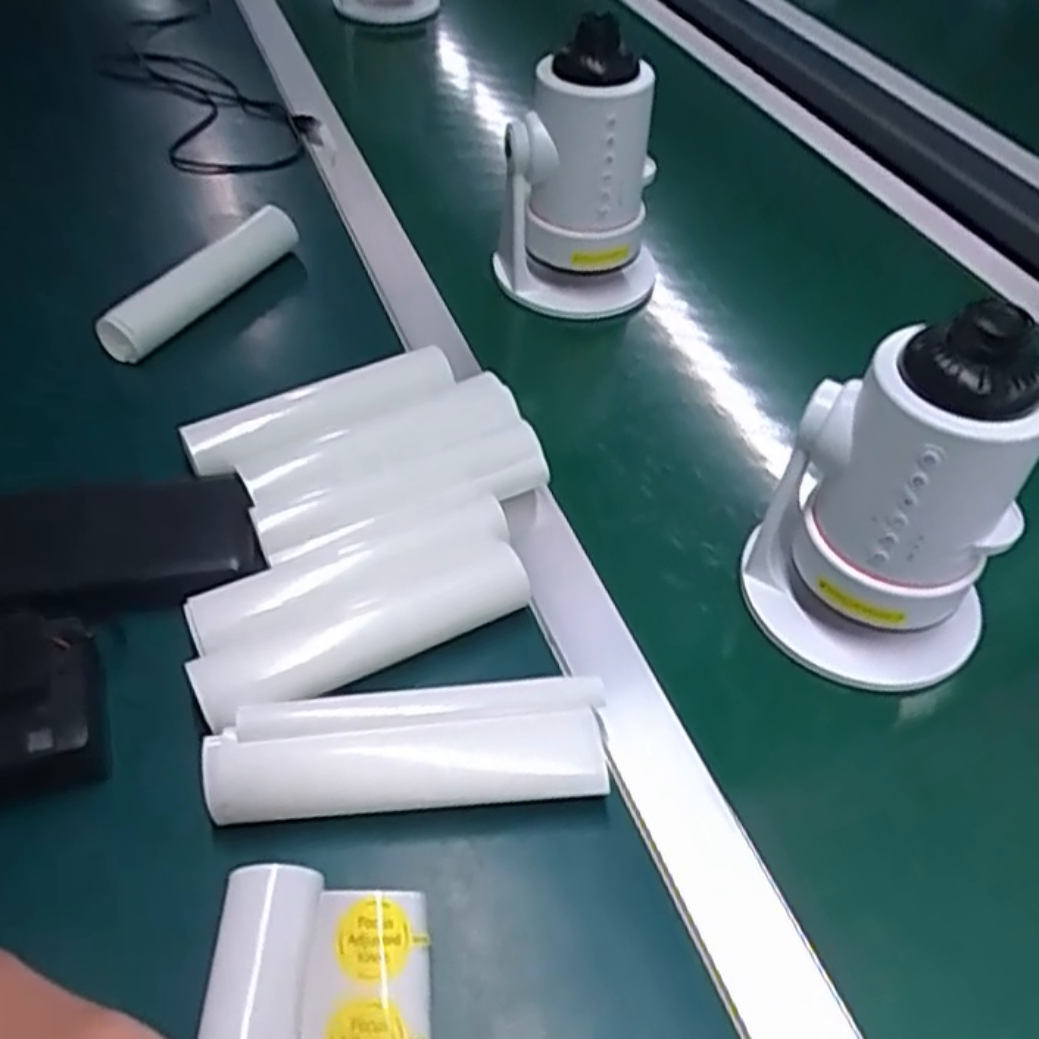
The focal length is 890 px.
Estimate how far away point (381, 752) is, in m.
0.369
